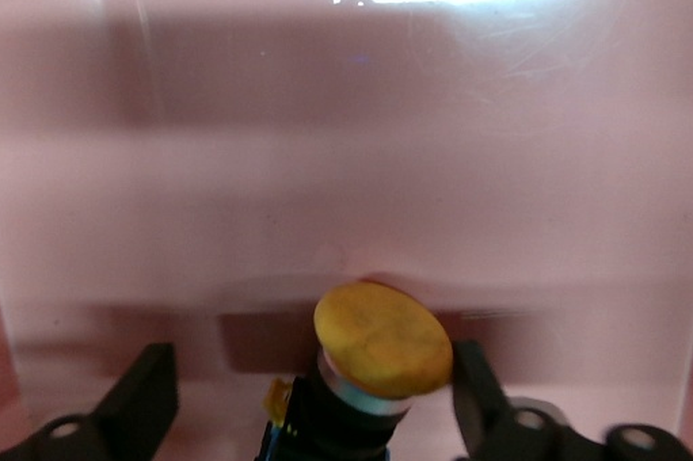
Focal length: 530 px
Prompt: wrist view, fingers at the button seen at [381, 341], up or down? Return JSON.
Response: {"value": "up"}

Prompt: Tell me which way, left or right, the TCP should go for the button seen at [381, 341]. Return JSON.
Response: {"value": "right"}

